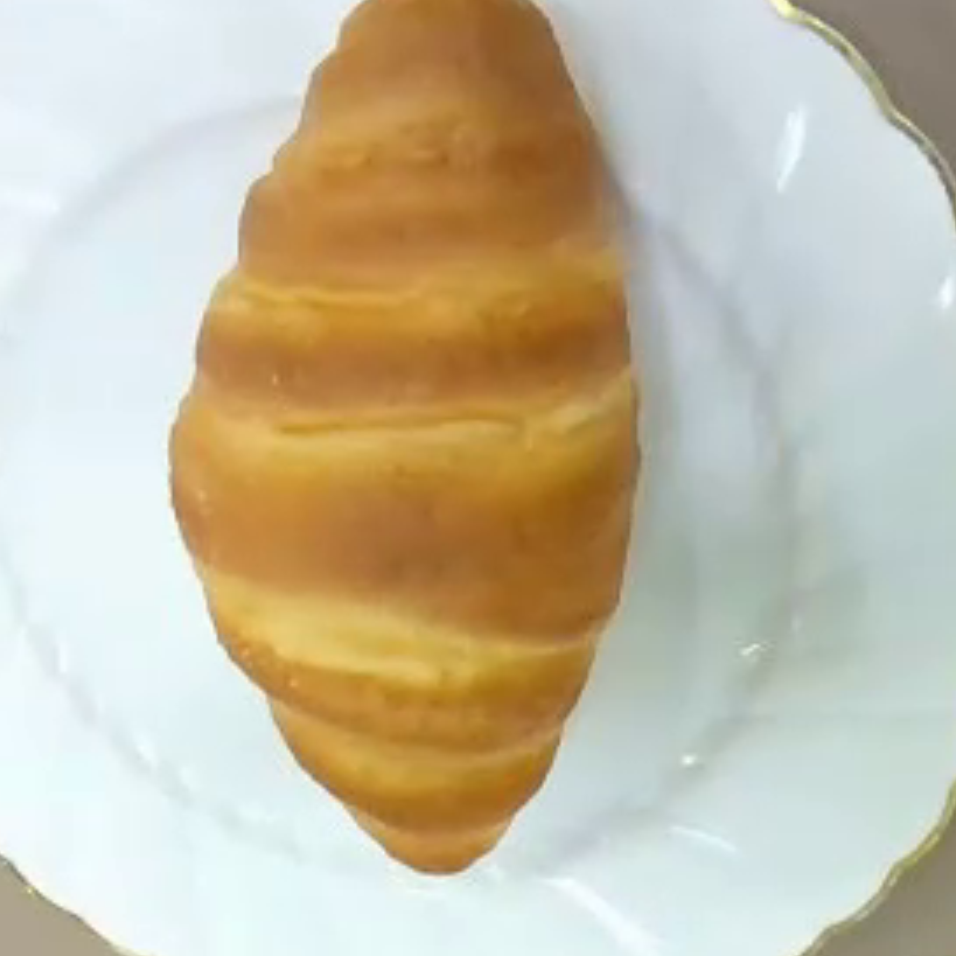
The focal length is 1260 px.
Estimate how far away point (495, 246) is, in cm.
15.3
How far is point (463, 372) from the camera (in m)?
0.156
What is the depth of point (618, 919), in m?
0.236
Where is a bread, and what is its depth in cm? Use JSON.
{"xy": [411, 407], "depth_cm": 15.7}
